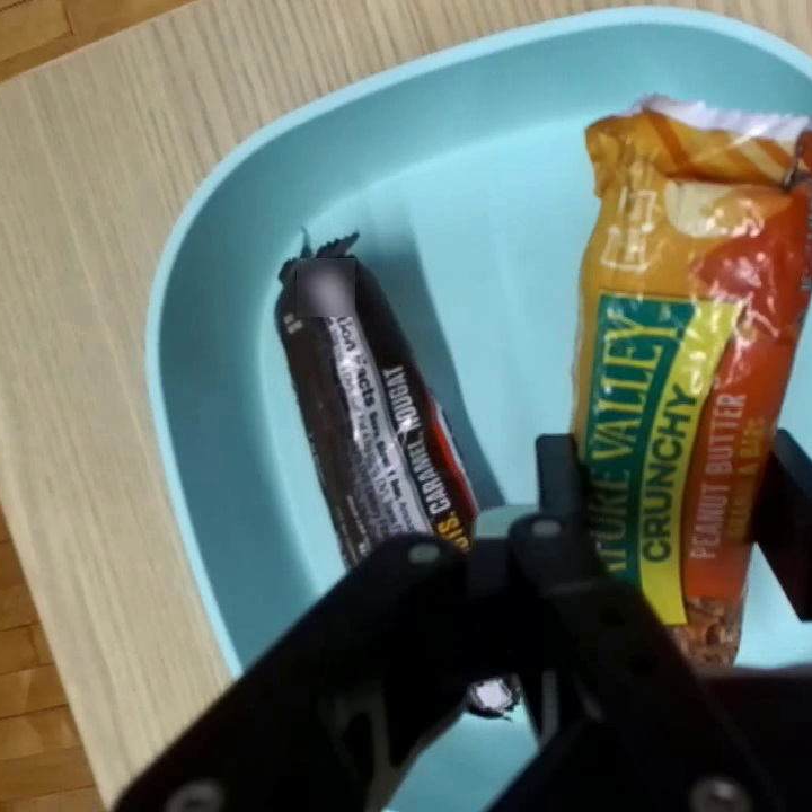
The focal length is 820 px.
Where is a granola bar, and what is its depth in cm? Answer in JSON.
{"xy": [687, 328], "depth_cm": 13.7}
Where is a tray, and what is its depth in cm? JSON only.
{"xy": [509, 272], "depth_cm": 21.8}
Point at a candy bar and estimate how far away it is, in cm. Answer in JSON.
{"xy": [379, 429], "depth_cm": 19.8}
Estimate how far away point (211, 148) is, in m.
0.229
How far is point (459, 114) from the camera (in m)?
0.204
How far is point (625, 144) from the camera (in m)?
0.136
